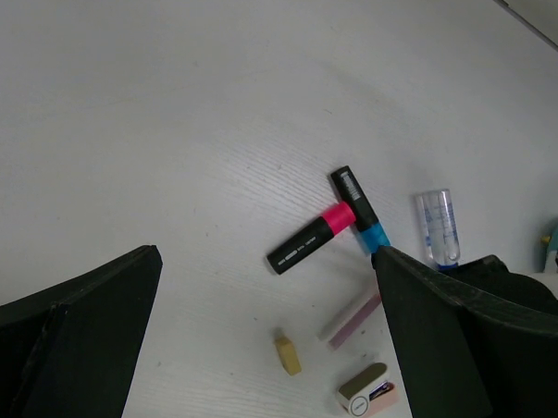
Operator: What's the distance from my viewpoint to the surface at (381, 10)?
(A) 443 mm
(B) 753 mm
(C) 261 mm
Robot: (A) 443 mm
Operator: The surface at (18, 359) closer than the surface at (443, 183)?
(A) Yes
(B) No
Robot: (A) Yes
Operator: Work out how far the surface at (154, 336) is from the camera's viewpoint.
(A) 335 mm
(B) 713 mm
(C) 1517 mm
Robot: (A) 335 mm
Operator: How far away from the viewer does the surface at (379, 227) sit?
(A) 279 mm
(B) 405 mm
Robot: (B) 405 mm
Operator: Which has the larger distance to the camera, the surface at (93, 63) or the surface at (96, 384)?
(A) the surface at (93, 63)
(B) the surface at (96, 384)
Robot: (A) the surface at (93, 63)
